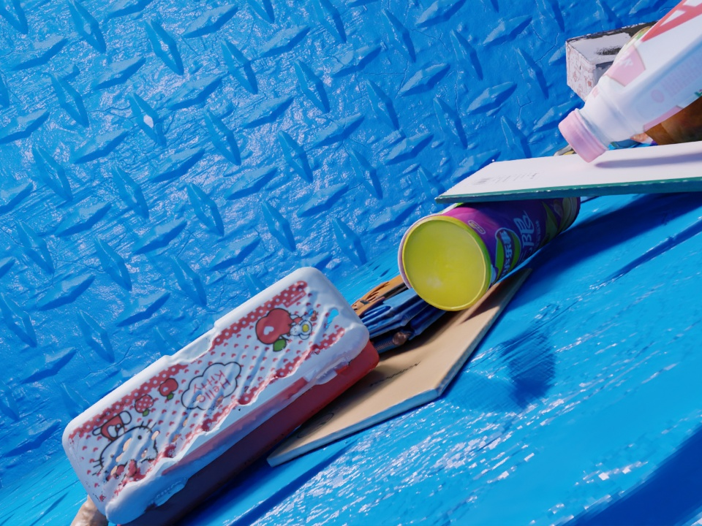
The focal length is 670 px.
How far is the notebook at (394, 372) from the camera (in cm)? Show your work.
Edges: (267, 457), (511, 298)
True size across the line of sight ≈ 21.3 cm
Size in the image = √((511 − 267)² + (457 − 298)²) = 291 px
Distance = focal length × true size / size in the image = 670 × 21.3 / 291 = 49.0 cm
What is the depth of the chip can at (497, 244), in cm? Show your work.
Edges: (441, 309), (579, 197)
True size across the line of sight ≈ 15.0 cm
Size in the image = √((579 − 441)² + (309 − 197)²) = 178 px
Distance = focal length × true size / size in the image = 670 × 15.0 / 178 = 56.5 cm
